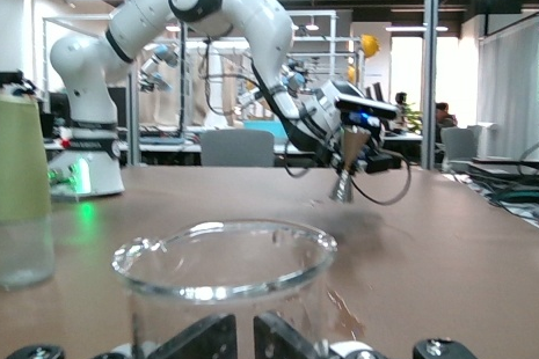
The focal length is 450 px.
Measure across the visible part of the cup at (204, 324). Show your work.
Real span ≈ 4.7 cm
Edges: (132, 324), (326, 324)
Span in the image = 326 - 132 = 194 px
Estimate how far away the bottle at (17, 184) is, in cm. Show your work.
Real span ≈ 23.7 cm
Edges: (11, 95), (24, 286)
Span in the image = √((24 - 11)² + (286 - 95)²) = 191 px
Depth = focal length × real span / span in the image = 450 × 23.7 / 191 = 55.8 cm
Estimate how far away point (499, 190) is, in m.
1.205
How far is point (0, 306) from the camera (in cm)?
50.6
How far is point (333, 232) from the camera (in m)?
0.831
